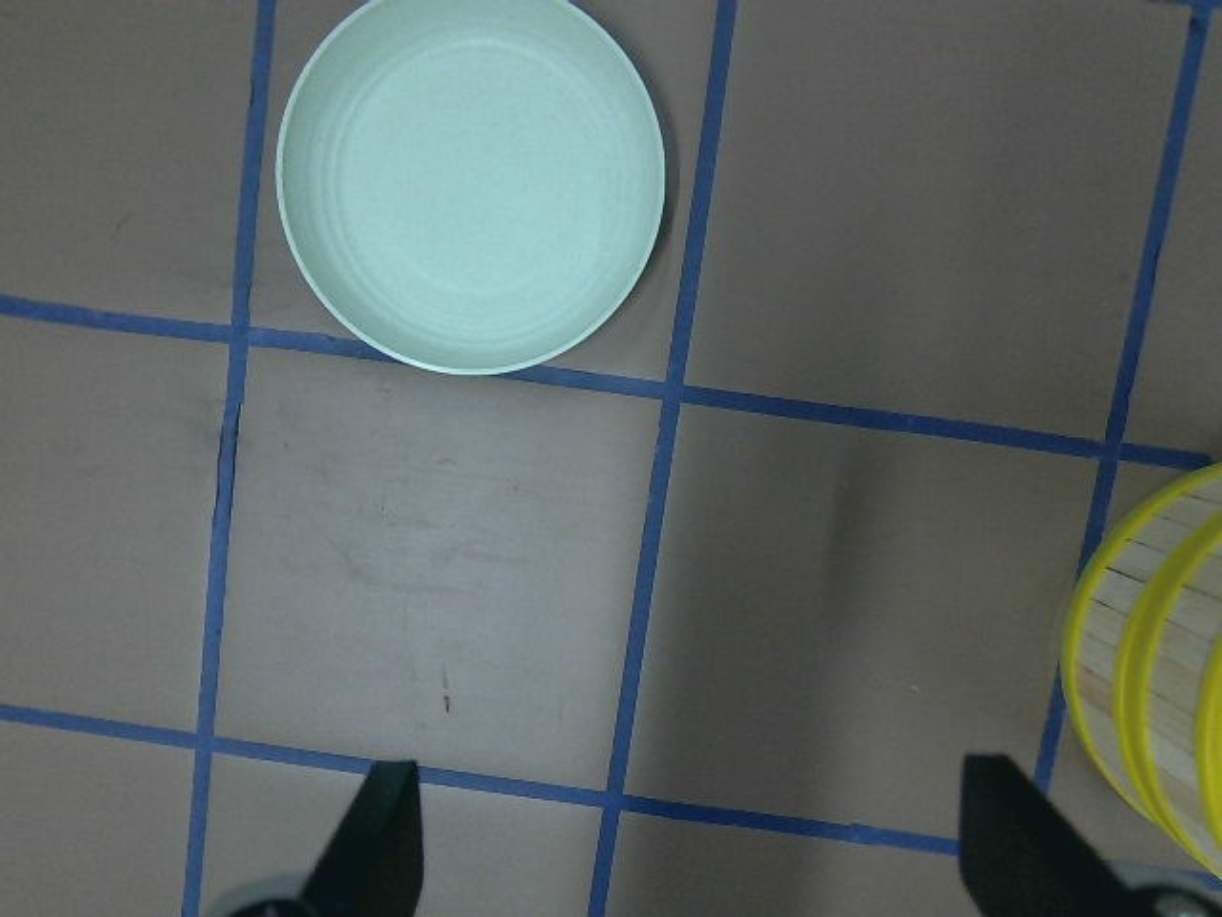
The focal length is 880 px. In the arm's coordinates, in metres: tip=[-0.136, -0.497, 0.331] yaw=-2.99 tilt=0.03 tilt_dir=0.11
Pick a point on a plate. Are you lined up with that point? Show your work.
Plate: pixel (474, 180)
Where the gripper would land: (658, 501)
Offset right in the image ≈ -0.099 m
Offset up in the image ≈ 0.176 m
Image right, in the arm's axes = (cos(yaw), sin(yaw)) = (cos(-2.99), sin(-2.99)) = (-0.989, -0.151)
Image up, in the arm's axes = (-sin(yaw), cos(yaw)) = (0.151, -0.989)
Move = offset right · image right + offset up · image up = -0.099 · (-0.989, -0.151) + 0.176 · (0.151, -0.989) = (0.124, -0.159) m
Target = tip + move = (-0.136, -0.497) + (0.124, -0.159) = (-0.012, -0.656) m
Length of the move = √(0.124² + (-0.159)²) = 0.202 m
Lined up (within 0.02 m)? 0.202 ≥ 0.02, so no
